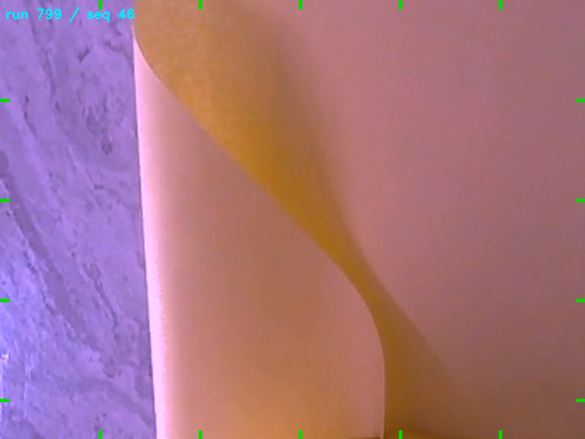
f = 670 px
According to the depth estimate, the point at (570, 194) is 72 mm from the camera.
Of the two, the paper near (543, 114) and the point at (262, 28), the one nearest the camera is the paper near (543, 114).
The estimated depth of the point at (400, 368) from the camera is 87 mm.
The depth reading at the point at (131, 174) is 113 mm.
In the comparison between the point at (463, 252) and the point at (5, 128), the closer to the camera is the point at (463, 252).
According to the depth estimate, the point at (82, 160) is 119 mm from the camera.
